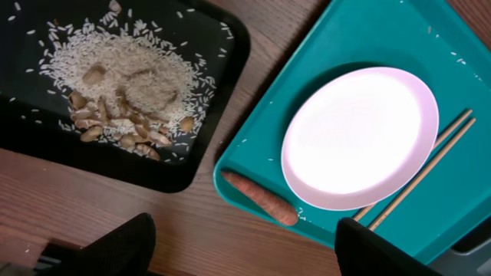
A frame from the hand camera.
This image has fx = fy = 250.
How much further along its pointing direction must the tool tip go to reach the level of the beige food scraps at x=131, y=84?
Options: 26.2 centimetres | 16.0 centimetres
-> 16.0 centimetres
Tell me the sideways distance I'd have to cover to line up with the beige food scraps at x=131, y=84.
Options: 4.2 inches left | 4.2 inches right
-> 4.2 inches left
